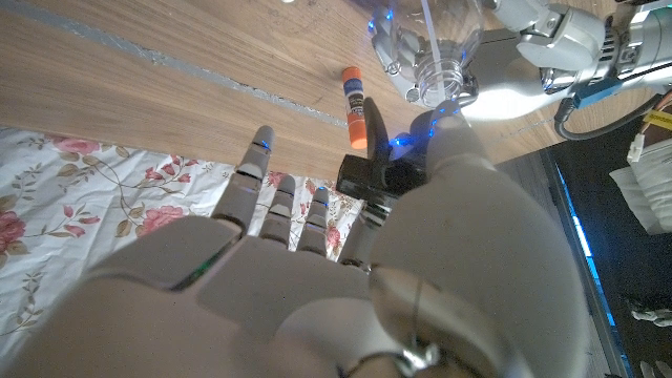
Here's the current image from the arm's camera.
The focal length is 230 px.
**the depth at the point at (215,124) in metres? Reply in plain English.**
It's roughly 0.406 meters from the lens.

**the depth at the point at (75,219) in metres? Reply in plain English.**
It's roughly 0.380 meters from the lens.

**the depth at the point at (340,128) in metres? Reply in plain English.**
It's roughly 0.468 meters from the lens.

